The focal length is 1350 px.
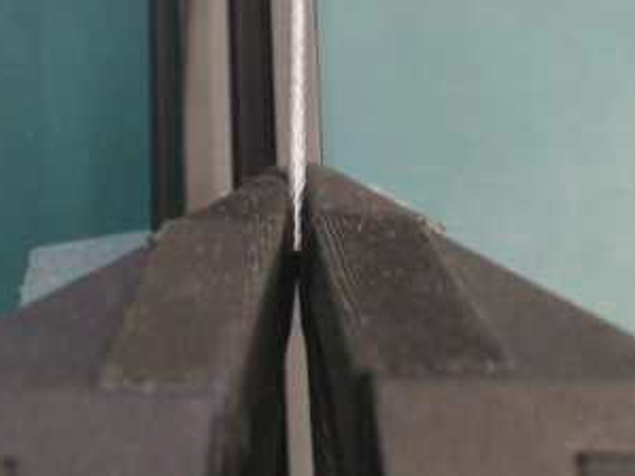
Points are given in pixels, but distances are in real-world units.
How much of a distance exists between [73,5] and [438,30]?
0.063 metres

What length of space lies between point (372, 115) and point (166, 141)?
0.056 metres

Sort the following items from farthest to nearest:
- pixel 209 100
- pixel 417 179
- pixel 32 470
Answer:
pixel 417 179 → pixel 209 100 → pixel 32 470

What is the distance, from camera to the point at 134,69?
0.696 feet

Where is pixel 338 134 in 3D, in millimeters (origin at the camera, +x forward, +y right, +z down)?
(224, 4, -17)

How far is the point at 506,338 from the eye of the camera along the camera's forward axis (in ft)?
0.259

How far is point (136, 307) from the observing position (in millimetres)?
86

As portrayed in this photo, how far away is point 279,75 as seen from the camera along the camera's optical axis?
0.180m

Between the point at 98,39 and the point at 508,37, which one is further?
the point at 508,37

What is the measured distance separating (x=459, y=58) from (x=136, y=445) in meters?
0.176

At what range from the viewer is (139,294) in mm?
89

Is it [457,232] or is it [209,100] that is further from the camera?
[457,232]

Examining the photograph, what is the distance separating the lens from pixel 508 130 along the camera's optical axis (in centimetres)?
23.3

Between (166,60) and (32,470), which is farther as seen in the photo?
(166,60)

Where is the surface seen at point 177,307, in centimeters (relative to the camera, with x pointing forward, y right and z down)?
(8.7, -0.9, 0.4)

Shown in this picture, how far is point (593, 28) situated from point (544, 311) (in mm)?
166

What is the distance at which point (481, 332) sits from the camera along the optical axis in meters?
0.080

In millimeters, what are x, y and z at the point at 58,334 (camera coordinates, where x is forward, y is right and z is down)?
(79, -15, 6)

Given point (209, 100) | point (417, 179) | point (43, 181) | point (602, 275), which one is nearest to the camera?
point (602, 275)

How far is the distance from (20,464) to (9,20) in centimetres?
15.4

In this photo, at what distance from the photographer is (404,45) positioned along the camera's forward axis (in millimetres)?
231

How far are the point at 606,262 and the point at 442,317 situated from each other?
59mm

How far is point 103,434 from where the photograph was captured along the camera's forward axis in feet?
0.216
